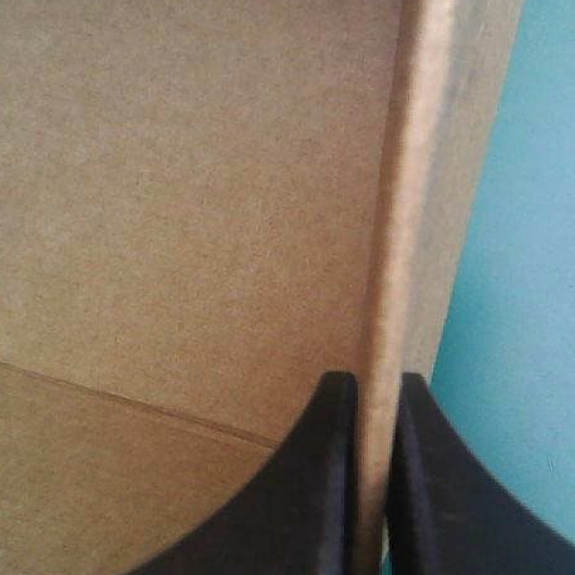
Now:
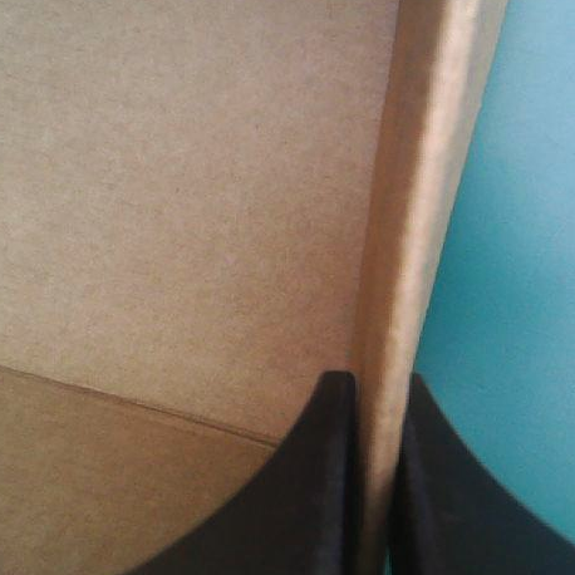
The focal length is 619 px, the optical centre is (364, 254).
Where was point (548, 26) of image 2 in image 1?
[528, 288]
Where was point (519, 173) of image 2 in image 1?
[508, 368]
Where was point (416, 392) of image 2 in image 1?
on the gripper
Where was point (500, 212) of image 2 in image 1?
[495, 390]
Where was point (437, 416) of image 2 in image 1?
on the gripper
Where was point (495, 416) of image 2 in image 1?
hidden
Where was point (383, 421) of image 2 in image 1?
moved
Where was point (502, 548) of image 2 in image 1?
on the gripper
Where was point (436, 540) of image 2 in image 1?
on the gripper
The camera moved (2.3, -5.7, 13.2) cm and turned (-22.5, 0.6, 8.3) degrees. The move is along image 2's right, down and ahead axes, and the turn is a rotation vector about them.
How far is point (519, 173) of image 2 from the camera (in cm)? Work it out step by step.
Same point in image 1: (508, 368)
Lens distortion: small
Corrected for the turn = (508, 368) rotated by (22.5, -0.6, -8.3) degrees = (500, 101)
Shift in y = 101 − 173 = -72 px
Pixels from centre = 101 − 254 = -153 px
Depth = (focal length × move down − pixels from centre × move ahead) ÷ shift = (619 × (-5.7) − (-153) × 13.2) ÷ (-72) = (-3528.3 − (-2019.6)) ÷ (-72) = -1508.7 ÷ (-72) = 21.0 cm
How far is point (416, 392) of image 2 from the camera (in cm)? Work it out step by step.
Same point in image 1: it moves with the camera, so can't triangulate
Depth ≈ 10.8 cm
